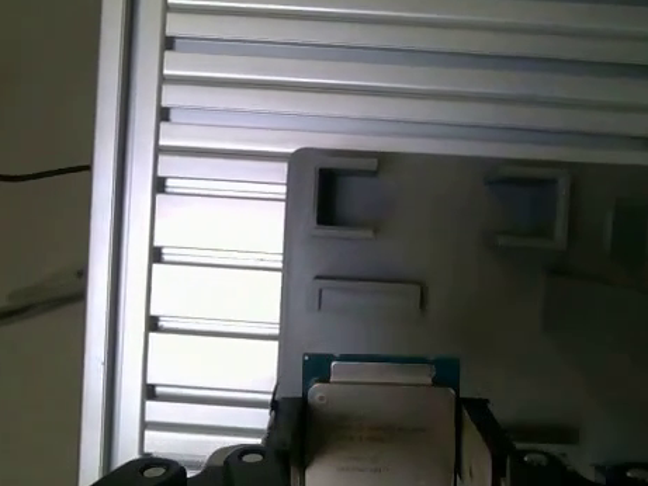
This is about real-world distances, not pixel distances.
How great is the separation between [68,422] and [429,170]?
44.26 inches

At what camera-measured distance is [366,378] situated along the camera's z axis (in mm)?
157

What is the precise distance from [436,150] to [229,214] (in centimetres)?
12.1

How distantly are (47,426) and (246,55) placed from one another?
1.123 meters

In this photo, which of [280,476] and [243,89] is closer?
[280,476]

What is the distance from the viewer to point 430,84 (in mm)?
309

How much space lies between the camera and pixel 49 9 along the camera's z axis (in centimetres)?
115.2

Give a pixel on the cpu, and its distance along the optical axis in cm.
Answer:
(378, 444), 15.5 cm

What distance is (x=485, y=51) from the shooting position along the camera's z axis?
30.8cm

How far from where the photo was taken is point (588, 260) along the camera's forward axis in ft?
0.989

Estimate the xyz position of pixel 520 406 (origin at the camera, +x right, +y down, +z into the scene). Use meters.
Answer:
(0.110, 0.091, 0.305)

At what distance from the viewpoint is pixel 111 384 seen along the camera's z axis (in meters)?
0.322

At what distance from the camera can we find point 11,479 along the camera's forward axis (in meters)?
1.178

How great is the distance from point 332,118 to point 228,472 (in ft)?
0.762

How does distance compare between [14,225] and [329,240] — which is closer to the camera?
[329,240]

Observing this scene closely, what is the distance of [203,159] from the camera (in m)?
0.315

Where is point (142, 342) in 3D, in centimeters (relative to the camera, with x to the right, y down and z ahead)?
(-10.3, 5.7, 31.8)

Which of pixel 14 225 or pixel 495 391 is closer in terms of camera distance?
pixel 495 391
